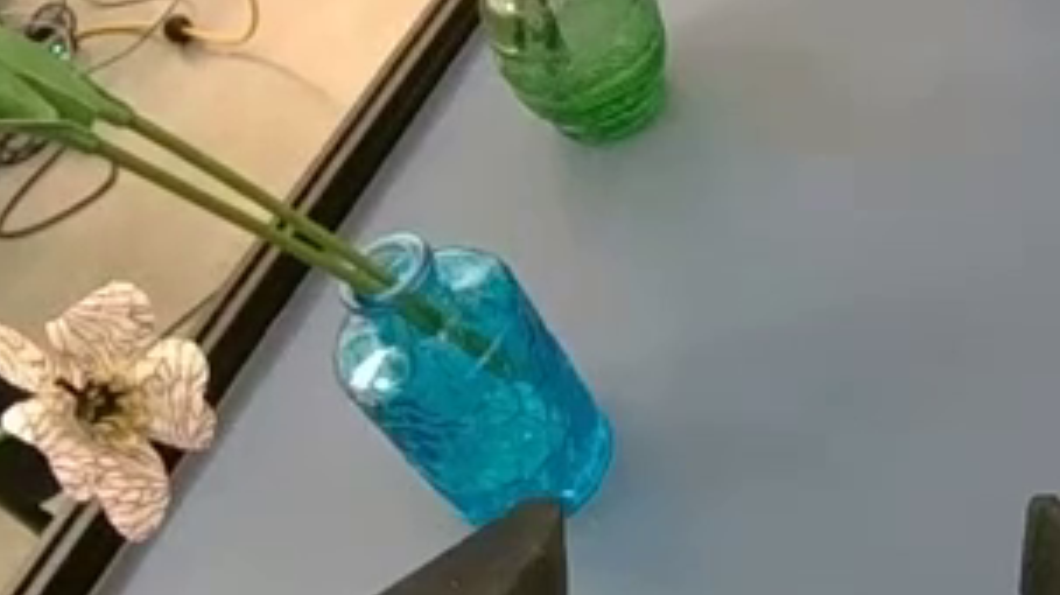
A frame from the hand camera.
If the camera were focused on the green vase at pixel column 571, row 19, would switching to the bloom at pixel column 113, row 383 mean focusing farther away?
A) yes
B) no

B)

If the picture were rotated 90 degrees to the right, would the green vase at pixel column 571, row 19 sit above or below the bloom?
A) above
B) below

B)

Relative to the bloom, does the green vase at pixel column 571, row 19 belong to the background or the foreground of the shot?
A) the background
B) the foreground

A)

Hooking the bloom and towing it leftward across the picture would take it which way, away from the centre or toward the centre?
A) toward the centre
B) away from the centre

B)

